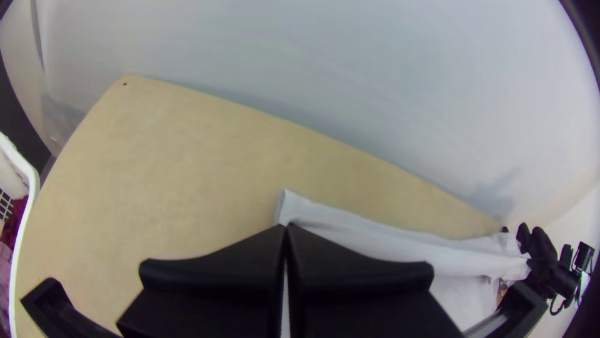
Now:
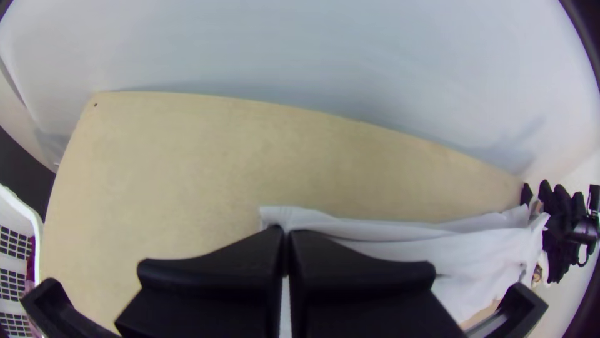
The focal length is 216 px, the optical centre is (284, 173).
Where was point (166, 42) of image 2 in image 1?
[211, 45]
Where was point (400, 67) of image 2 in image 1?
[405, 109]
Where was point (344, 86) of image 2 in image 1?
[356, 118]
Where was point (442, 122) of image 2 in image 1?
[433, 162]
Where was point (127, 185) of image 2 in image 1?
[146, 166]
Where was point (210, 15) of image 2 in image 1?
[259, 32]
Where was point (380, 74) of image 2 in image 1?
[387, 113]
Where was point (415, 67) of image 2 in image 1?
[418, 110]
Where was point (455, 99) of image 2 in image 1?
[447, 143]
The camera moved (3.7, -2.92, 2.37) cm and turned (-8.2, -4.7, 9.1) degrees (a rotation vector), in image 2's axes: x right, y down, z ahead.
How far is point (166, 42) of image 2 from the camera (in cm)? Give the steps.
In image 1: (211, 45)
Lens distortion: too large to triangulate
Depth by eye ≈ 19.8 cm
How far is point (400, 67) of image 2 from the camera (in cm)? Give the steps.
In image 1: (405, 109)
Lens distortion: too large to triangulate
Depth by eye ≈ 22.7 cm
